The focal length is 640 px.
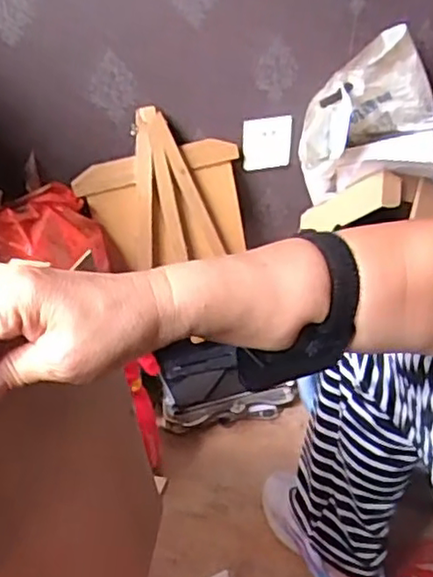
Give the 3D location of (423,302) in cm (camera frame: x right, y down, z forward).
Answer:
(12.9, 0.9, 40.1)

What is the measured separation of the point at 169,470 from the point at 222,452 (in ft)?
0.33

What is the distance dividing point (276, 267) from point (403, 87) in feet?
2.90

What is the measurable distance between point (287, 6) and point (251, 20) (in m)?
0.06

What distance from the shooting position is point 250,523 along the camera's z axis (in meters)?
0.93

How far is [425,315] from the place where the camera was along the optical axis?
40.6 centimetres

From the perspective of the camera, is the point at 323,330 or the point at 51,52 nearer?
the point at 323,330

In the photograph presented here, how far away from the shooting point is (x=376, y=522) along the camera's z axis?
2.406ft

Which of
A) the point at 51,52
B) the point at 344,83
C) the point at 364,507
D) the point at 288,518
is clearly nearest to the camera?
the point at 364,507

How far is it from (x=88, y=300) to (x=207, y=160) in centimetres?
83.6

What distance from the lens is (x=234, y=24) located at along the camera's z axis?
3.479 feet

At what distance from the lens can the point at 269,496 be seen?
3.042 ft

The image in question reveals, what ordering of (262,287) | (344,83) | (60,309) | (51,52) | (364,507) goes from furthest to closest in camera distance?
(344,83)
(51,52)
(364,507)
(262,287)
(60,309)

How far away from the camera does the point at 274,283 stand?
37.2cm

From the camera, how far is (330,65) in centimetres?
115.7

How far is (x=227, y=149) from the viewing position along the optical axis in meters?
1.15

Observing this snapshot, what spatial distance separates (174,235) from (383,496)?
591 millimetres

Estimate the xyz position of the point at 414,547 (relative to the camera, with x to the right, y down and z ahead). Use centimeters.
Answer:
(28.0, 36.7, 88.3)

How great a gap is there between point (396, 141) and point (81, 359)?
3.360 feet

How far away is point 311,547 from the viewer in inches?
31.10

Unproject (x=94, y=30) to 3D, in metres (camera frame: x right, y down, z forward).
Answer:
(-0.180, -0.377, 0.987)

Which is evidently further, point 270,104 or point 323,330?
point 270,104

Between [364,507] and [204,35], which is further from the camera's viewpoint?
[204,35]
